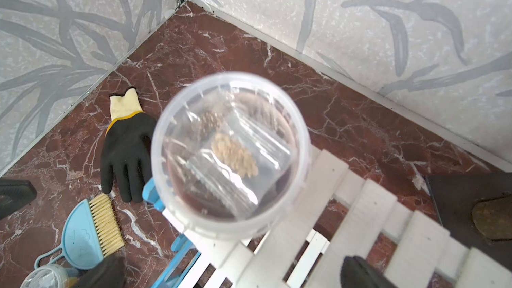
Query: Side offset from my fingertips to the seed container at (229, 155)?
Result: left 0.2 cm
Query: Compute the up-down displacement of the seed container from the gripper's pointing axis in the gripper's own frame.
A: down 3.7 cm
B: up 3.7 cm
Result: B
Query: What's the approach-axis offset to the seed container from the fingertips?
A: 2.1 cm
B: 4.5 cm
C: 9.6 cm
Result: A
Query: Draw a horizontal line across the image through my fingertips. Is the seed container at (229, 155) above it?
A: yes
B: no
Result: A
